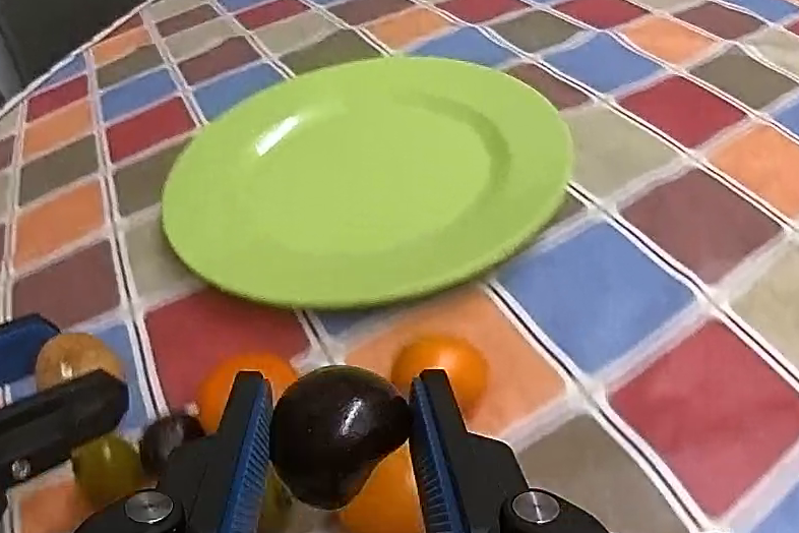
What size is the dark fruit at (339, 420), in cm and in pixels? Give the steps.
Real size ≈ 2.8 cm
Opposite edges: (283, 482), (380, 377)
Size in the image = √((380 − 283)² + (482 − 377)²) = 143 px
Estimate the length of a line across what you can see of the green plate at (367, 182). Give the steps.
Real size ≈ 21.4 cm
Opposite edges: (164, 226), (570, 140)
Size in the image = √((570 − 164)² + (226 − 140)²) = 415 px
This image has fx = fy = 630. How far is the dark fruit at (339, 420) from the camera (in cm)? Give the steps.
Distance from the camera = focal length × real size / size in the image = 630 × 2.8 / 143 = 12.3 cm
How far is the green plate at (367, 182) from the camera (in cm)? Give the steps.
Distance from the camera = focal length × real size / size in the image = 630 × 21.4 / 415 = 32.5 cm
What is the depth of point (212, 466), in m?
0.088
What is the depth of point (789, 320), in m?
0.215
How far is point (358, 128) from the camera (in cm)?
38.1
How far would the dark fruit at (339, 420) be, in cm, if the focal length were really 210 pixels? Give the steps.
Distance from the camera = focal length × real size / size in the image = 210 × 2.8 / 143 = 4.1 cm
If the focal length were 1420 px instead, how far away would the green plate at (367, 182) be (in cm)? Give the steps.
Distance from the camera = focal length × real size / size in the image = 1420 × 21.4 / 415 = 73.2 cm
